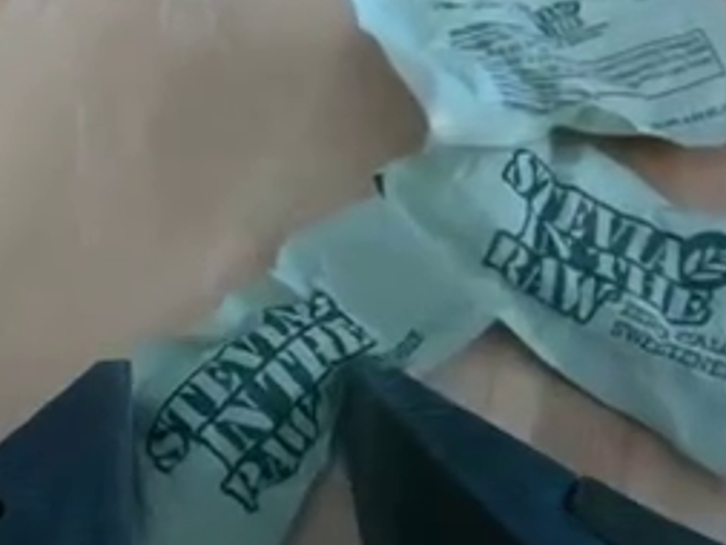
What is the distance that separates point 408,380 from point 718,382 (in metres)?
0.036

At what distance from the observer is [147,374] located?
0.359 feet

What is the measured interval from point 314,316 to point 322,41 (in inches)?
1.72

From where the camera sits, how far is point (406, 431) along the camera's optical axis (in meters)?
0.091

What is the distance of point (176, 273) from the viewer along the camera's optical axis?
0.387ft

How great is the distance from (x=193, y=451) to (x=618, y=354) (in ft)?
0.164

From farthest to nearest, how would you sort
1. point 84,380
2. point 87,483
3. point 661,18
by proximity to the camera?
point 661,18 > point 84,380 > point 87,483

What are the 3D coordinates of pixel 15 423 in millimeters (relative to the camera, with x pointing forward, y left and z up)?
(108, 42, -18)

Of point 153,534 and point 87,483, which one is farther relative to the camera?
point 153,534

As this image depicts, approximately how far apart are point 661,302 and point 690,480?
0.020m

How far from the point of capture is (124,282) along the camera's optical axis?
0.116 meters

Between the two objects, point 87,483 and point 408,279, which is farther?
point 408,279

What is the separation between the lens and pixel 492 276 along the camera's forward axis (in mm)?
119

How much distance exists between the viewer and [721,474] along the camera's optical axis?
11.5 cm

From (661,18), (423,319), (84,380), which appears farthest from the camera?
(661,18)

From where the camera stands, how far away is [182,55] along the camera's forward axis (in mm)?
131

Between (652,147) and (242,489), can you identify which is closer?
(242,489)

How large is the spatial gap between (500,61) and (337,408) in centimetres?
5.0

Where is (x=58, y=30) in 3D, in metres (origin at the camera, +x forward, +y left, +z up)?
(0.130, 0.044, 0.035)

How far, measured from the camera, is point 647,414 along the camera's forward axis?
116 millimetres

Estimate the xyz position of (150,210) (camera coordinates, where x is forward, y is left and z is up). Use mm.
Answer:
(121, 28, 8)

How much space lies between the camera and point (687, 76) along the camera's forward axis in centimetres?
13.4
